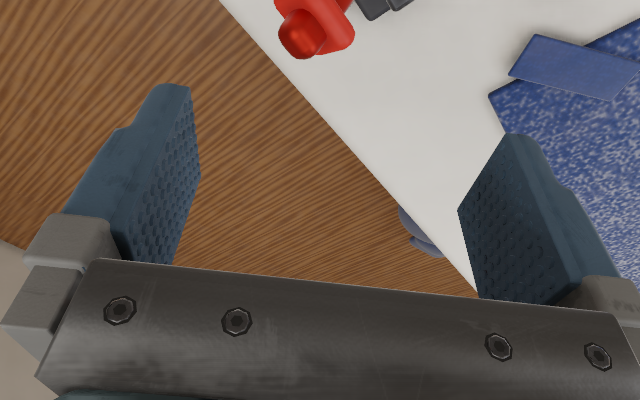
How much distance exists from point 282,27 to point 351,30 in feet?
0.096

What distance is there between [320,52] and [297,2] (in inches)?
1.03

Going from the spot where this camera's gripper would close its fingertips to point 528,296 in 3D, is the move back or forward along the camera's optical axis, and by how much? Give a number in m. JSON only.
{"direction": "back", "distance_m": 0.032}

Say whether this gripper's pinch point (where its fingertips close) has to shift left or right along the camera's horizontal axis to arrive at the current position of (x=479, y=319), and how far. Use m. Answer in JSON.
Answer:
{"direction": "right", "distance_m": 0.020}

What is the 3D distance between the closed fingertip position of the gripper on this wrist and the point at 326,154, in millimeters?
1200

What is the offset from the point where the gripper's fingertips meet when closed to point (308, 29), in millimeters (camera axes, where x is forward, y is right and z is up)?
(29, -12, 54)

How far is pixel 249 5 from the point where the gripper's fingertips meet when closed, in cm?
16.4

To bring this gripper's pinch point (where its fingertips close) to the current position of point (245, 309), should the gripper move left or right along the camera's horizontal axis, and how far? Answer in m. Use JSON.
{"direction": "left", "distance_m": 0.019}

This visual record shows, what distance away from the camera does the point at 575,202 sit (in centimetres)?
10.2

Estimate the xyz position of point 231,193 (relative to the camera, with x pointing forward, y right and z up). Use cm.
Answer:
(149.0, -33.6, 2.5)

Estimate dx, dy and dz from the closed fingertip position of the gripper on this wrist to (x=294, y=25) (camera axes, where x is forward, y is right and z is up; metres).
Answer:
(0.027, -0.017, 0.055)

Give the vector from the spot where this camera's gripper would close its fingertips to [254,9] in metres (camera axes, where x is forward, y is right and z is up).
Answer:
(0.116, -0.048, 0.105)

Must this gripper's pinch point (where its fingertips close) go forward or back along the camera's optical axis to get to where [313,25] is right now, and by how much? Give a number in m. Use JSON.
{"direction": "forward", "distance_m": 0.030}

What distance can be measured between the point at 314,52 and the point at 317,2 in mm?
19

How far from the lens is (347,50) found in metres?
0.264

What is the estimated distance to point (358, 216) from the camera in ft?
5.122

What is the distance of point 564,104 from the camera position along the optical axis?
0.923ft

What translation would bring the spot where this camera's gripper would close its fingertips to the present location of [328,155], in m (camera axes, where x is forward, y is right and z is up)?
(1.195, 0.021, 0.136)

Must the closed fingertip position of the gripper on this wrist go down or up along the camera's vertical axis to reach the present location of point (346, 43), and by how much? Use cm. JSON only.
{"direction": "up", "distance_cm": 5.2}

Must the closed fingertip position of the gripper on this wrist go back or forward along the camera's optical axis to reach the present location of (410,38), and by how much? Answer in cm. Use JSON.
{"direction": "forward", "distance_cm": 12.6}
